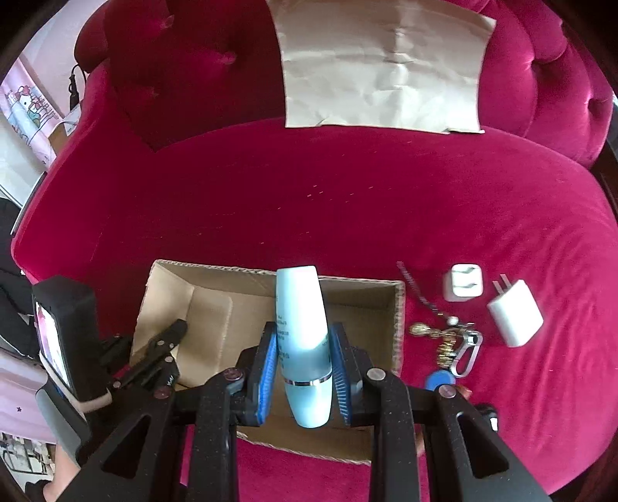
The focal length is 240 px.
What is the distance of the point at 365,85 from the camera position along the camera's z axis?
26.0cm

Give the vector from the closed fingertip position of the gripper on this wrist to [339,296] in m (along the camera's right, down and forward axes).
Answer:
(0.024, -0.014, 0.049)

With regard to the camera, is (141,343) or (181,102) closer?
(141,343)

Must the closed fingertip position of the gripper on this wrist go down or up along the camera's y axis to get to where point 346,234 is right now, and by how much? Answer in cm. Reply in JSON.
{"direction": "up", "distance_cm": 6.9}

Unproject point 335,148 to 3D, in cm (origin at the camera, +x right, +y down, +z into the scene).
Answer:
(3.9, -15.3, 27.6)

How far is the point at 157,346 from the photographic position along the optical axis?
0.551ft

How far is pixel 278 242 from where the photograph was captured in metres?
0.241

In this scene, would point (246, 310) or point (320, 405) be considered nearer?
point (320, 405)

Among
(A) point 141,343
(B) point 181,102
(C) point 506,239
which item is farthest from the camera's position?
(B) point 181,102

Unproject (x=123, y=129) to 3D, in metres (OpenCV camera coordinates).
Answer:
(-0.411, -0.312, 0.347)

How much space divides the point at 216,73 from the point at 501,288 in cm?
50.3

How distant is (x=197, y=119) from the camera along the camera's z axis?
14.46 inches

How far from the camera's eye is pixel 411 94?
0.826 feet

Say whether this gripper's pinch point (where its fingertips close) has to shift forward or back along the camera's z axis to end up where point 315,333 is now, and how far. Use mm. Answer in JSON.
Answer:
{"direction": "back", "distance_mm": 23}

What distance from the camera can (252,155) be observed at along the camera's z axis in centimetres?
30.4

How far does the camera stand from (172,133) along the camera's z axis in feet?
1.305

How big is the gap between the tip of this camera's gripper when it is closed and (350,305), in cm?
7.5

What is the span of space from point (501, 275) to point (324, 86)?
1.097ft

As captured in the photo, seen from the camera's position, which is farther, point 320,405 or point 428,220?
point 428,220

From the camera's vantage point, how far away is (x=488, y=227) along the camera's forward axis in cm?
19.7

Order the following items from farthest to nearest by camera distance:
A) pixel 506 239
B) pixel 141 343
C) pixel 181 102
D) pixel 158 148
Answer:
pixel 158 148, pixel 181 102, pixel 506 239, pixel 141 343

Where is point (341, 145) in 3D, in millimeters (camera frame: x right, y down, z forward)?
(46, -159, 276)

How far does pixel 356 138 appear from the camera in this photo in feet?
0.906

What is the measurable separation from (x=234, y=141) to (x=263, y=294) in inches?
10.49

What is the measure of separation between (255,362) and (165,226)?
11.34 inches

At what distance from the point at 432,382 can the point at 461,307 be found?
0.238 feet

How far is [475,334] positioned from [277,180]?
270 millimetres
